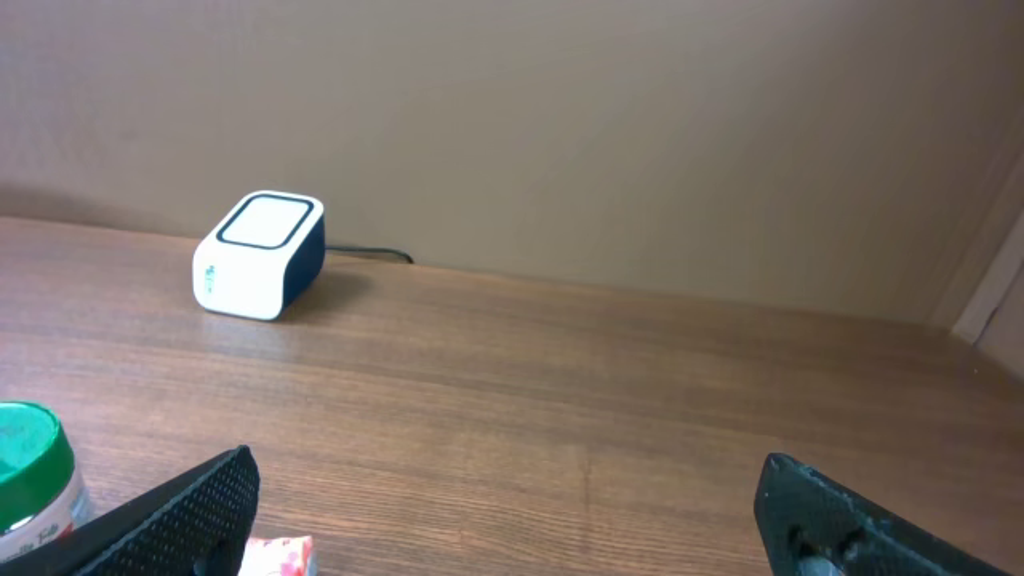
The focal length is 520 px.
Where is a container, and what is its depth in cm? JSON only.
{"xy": [44, 496], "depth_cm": 21.5}
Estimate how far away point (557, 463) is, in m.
0.360
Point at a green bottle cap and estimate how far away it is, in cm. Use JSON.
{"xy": [37, 456], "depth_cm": 21.3}
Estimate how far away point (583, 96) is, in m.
0.554
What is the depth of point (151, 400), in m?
0.371
